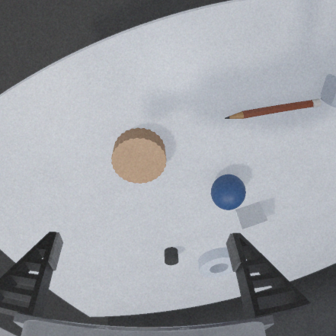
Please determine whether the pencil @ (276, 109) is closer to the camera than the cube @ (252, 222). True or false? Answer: true
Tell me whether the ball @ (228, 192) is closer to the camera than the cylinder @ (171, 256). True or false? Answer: true
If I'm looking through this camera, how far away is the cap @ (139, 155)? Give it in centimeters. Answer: Estimated at 22.0 centimeters.
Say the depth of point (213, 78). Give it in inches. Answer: It's about 8.0 inches away.
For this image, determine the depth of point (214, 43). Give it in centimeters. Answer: About 18.3 centimeters from the camera.
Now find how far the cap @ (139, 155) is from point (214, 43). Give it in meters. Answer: The distance is about 0.124 meters.
